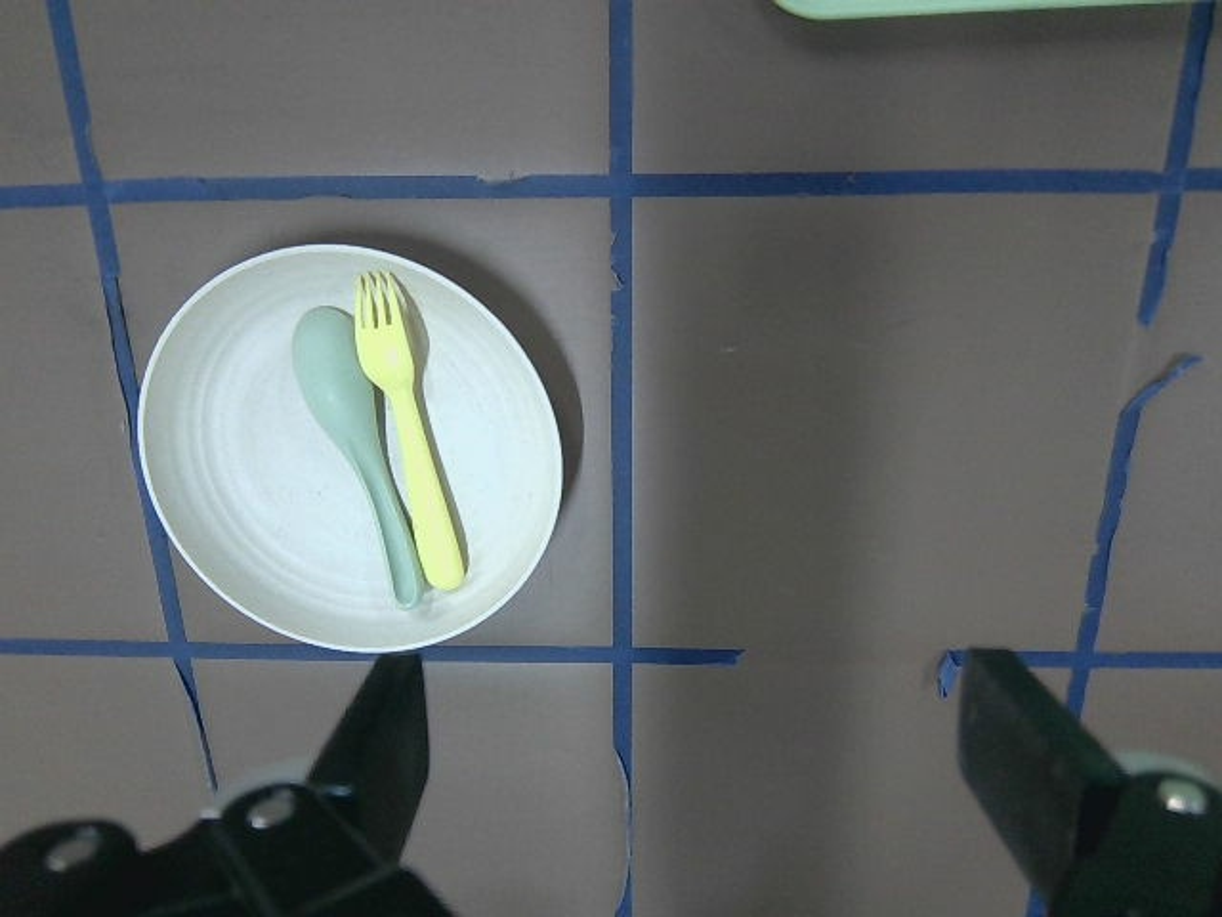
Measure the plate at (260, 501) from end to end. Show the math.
Real span: about 19.7 cm
Opposite edges: (194, 294), (503, 603)
Span in the image = sqrt((503 - 194)^2 + (603 - 294)^2) = 437 px
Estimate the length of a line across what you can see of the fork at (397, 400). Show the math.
Real span: about 15.4 cm
Opposite edges: (368, 274), (440, 587)
Span in the image = sqrt((440 - 368)^2 + (587 - 274)^2) = 321 px
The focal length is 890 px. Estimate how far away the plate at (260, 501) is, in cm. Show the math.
Depth = focal length * real span / span in the image = 890 * 19.7 / 437 = 40.1 cm
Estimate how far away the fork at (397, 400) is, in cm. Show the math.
Depth = focal length * real span / span in the image = 890 * 15.4 / 321 = 42.7 cm
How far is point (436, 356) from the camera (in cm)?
42.2
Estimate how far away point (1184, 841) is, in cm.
9.1
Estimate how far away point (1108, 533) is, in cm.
44.0
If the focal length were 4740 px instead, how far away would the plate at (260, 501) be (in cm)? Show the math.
Depth = focal length * real span / span in the image = 4740 * 19.7 / 437 = 213.7 cm
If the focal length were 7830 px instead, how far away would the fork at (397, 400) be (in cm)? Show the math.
Depth = focal length * real span / span in the image = 7830 * 15.4 / 321 = 375.6 cm
